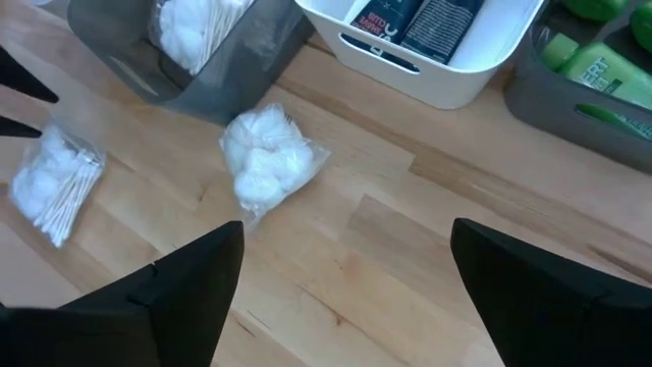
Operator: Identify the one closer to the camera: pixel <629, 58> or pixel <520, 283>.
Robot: pixel <520, 283>
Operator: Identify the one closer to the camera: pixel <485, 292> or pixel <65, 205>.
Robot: pixel <485, 292>
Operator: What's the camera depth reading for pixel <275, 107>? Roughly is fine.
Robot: approx. 0.25 metres
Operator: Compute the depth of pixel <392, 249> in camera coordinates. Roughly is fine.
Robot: approx. 0.25 metres
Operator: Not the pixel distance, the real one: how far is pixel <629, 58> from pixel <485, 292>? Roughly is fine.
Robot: approx. 0.23 metres
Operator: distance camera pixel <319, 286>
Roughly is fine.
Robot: approx. 0.25 metres
